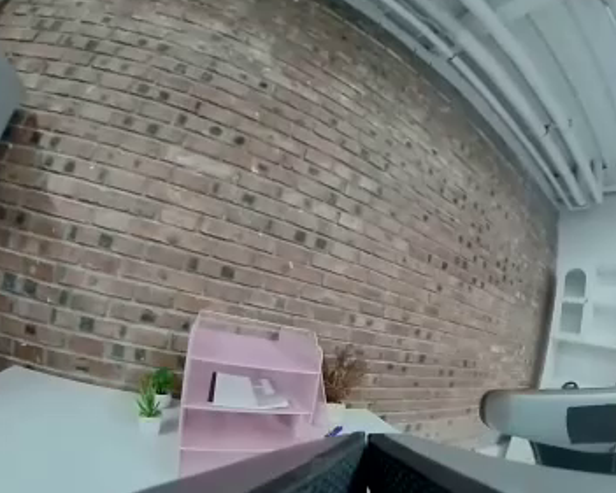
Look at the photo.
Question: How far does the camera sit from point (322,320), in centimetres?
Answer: ~88.8 cm

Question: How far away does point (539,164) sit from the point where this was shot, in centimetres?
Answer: ~151.7 cm

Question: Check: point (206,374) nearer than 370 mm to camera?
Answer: No

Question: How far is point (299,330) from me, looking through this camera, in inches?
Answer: ~33.6 in

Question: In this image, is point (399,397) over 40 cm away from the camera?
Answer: Yes

